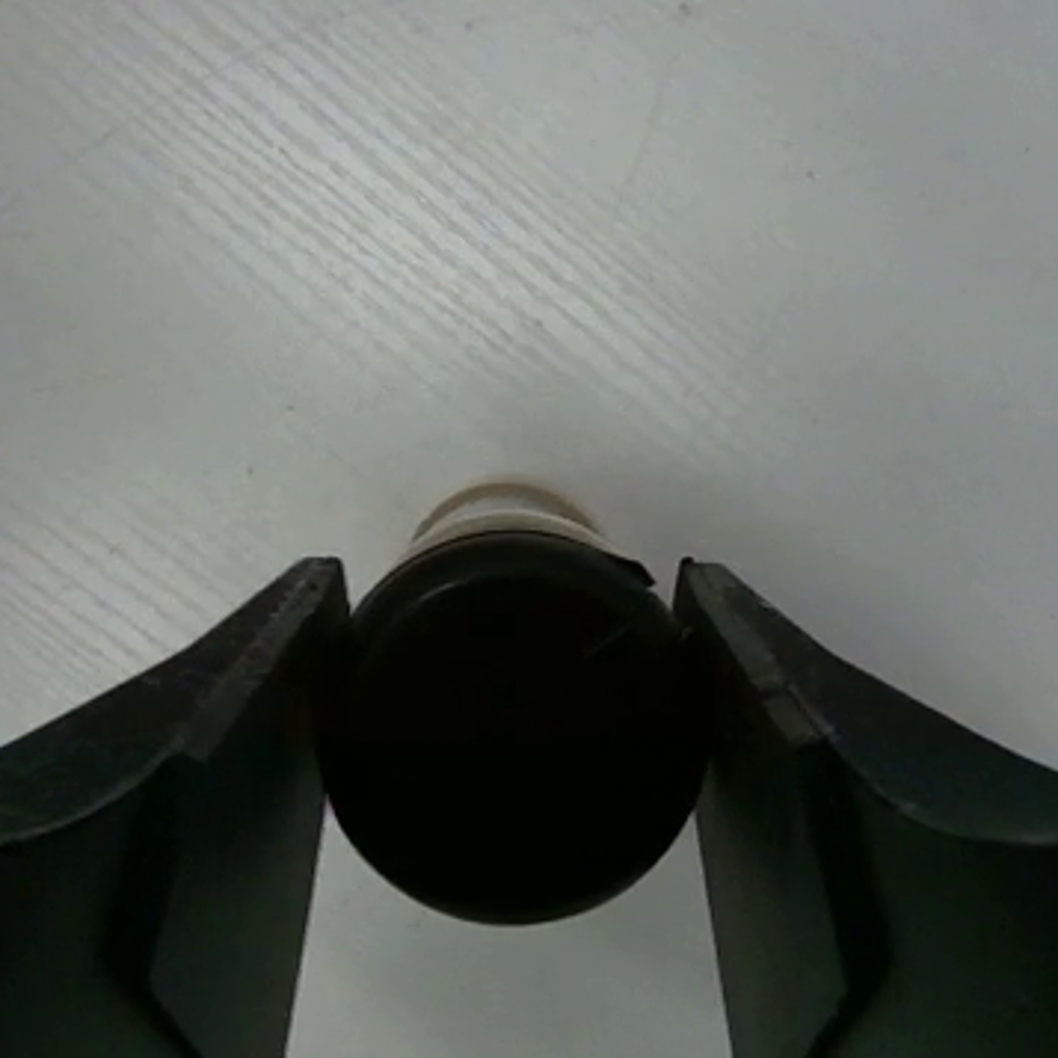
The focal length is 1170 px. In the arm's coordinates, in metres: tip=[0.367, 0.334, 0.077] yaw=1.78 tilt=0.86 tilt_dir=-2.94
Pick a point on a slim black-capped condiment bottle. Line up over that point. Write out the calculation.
Slim black-capped condiment bottle: pixel (517, 736)
Going straight down, the gripper lands at: (506, 582)
Offset right in the picture: about 0.002 m
Offset up in the picture: about -0.011 m
Picture right, in the arm's axes = (cos(yaw), sin(yaw)) = (cos(1.78), sin(1.78)) = (-0.208, 0.978)
Picture up, in the arm's axes = (-sin(yaw), cos(yaw)) = (-0.978, -0.208)
Move = offset right * picture right + offset up * picture up = 0.002 * (-0.208, 0.978) + (-0.011) * (-0.978, -0.208) = (0.010, 0.004) m
Goal = tip + move = (0.367, 0.334) + (0.010, 0.004) = (0.377, 0.338) m
Distance to move = sqrt(0.010^2 + 0.004^2) = 0.011 m
Lined up before moving (within 0.02 m)? 0.011 < 0.02, so yes
